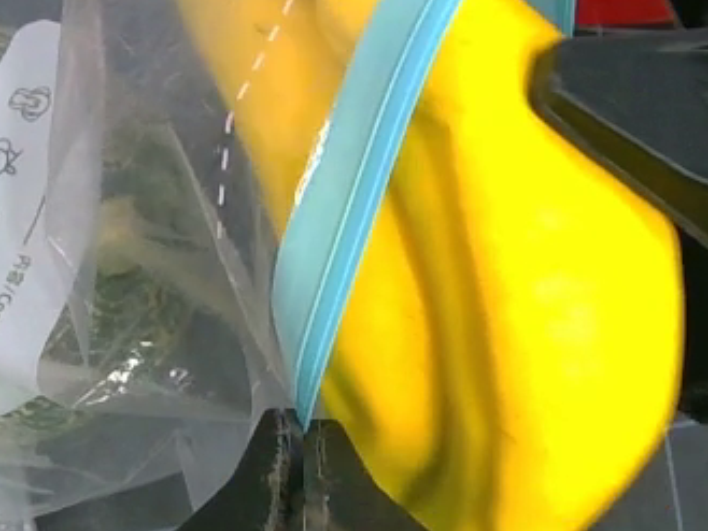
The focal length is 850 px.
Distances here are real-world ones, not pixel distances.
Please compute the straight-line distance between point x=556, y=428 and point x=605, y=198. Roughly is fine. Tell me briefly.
roughly 4cm
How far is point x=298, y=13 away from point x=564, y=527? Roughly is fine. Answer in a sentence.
It comes to 10cm.
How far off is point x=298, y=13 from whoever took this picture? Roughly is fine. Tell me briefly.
Roughly 15cm from the viewpoint.
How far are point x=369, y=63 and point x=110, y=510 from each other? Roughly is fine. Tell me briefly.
Straight line: 23cm.
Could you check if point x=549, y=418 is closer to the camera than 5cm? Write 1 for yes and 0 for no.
0
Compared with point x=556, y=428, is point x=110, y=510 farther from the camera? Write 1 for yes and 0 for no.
1
